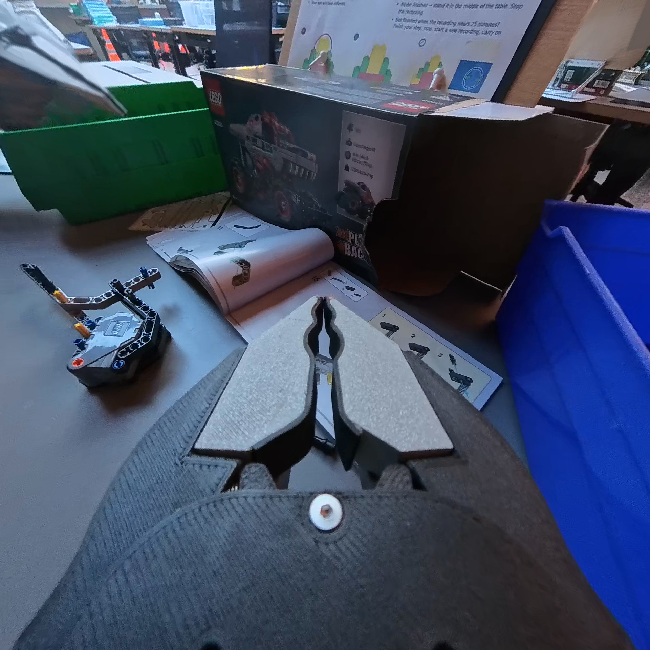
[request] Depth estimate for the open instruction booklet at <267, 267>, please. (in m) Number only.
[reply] 0.244
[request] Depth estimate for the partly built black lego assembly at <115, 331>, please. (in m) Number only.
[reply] 0.196
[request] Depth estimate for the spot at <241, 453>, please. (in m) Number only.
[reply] 0.064
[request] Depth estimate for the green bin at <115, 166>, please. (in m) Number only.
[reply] 0.320
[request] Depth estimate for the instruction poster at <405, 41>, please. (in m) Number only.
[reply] 0.288
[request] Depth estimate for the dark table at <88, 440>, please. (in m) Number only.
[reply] 0.176
